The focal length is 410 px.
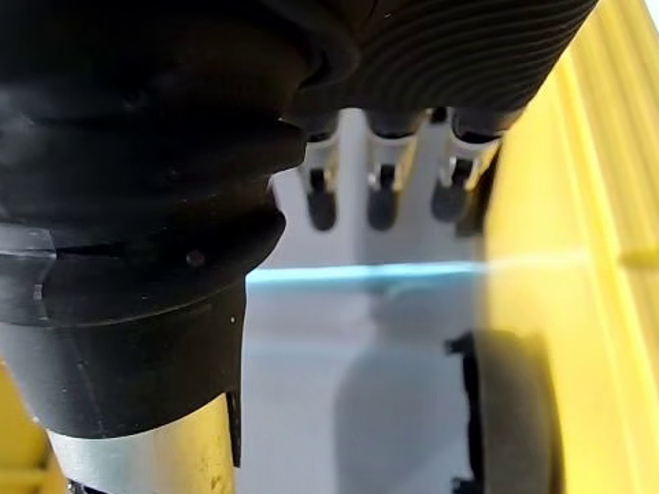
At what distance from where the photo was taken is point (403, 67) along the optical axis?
8.8 centimetres

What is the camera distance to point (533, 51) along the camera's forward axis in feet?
0.288

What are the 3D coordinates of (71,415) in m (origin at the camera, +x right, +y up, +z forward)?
(-0.043, -0.028, 0.067)

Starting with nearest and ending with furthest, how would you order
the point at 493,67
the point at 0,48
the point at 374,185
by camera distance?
the point at 0,48 → the point at 493,67 → the point at 374,185

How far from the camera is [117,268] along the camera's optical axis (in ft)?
0.181

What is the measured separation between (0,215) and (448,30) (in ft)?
0.253

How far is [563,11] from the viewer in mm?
79

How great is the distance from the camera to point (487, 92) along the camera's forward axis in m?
0.099

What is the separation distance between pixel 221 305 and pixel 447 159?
11.1 centimetres

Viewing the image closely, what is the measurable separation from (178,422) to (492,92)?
0.318 ft

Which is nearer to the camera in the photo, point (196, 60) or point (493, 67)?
point (196, 60)

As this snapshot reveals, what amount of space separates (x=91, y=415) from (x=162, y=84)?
0.179 feet

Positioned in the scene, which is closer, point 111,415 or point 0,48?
point 0,48

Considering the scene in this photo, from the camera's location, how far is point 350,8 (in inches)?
2.50

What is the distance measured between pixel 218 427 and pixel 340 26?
0.073 m

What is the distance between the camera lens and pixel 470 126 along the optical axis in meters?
0.122

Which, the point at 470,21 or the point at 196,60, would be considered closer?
the point at 196,60

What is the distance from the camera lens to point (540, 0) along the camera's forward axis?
0.076m

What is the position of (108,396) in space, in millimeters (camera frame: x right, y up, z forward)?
(-36, -24, 65)

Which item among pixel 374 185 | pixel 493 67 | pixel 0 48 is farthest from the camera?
pixel 374 185

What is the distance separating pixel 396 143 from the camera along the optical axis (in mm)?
150

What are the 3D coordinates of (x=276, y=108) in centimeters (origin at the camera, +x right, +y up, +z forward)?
(-0.8, 2.1, 6.4)
